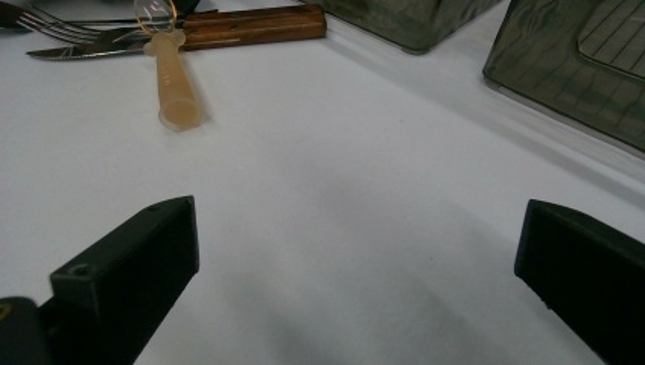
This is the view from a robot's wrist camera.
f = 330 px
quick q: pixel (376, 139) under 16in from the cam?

Yes.

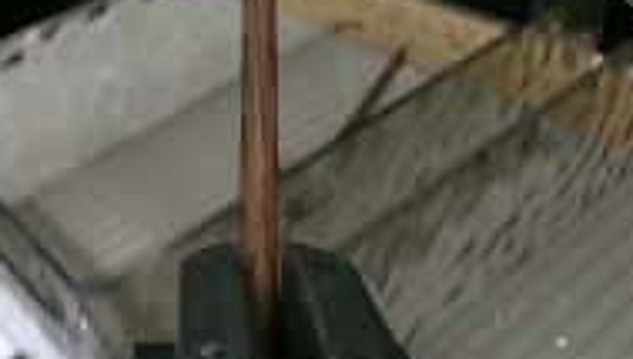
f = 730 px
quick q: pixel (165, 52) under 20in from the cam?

Yes.

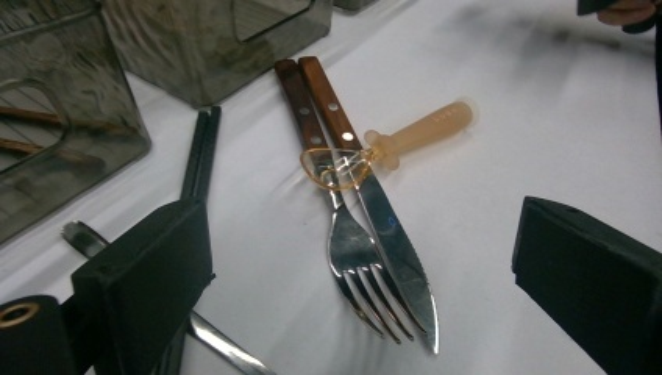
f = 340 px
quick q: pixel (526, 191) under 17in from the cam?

Yes.

